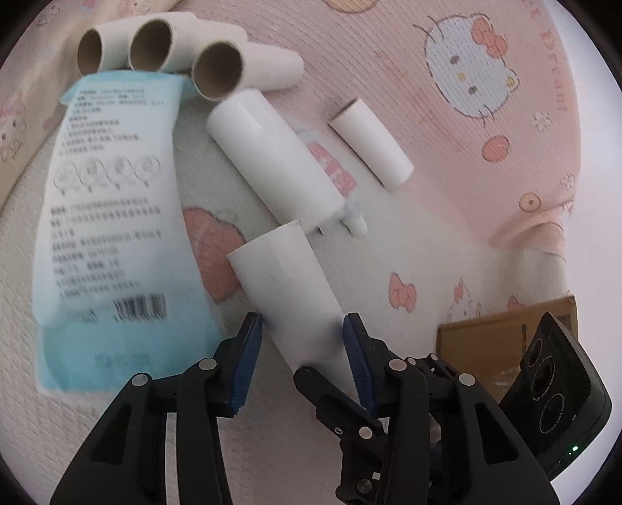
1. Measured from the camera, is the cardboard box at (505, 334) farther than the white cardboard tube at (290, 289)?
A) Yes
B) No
A) Yes
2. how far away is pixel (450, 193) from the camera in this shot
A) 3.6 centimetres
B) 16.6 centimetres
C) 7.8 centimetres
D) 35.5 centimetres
D) 35.5 centimetres
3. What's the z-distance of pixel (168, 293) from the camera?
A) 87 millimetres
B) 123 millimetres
A) 87 millimetres
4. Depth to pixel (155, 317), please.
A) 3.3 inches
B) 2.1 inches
A) 3.3 inches
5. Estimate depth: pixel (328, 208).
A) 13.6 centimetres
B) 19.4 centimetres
A) 13.6 centimetres
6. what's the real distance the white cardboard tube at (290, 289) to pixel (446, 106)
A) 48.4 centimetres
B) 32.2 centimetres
B) 32.2 centimetres
